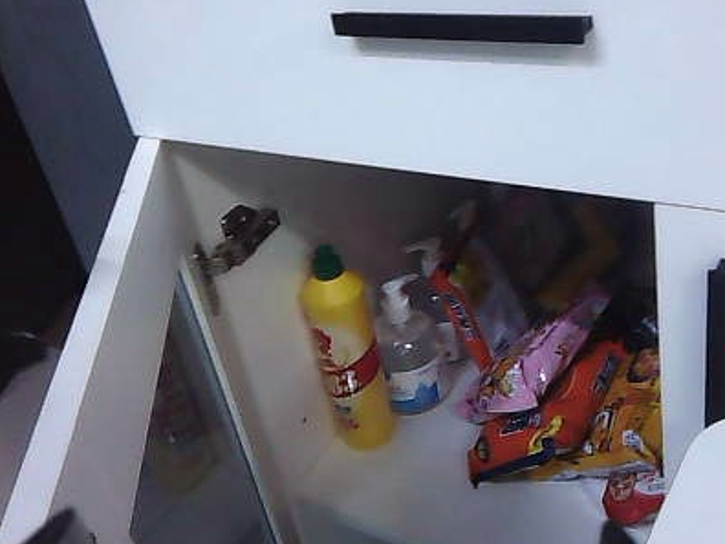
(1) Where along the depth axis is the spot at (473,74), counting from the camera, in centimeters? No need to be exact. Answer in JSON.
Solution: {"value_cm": 44}
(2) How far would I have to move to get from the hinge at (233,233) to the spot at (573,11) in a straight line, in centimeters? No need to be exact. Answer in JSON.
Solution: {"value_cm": 40}
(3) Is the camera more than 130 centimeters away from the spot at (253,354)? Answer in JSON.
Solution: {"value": false}
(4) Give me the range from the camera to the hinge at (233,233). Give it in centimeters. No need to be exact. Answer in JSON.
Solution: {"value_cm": 72}
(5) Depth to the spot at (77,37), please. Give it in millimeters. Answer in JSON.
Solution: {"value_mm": 1149}
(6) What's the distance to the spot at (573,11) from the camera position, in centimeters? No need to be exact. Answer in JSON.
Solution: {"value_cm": 39}
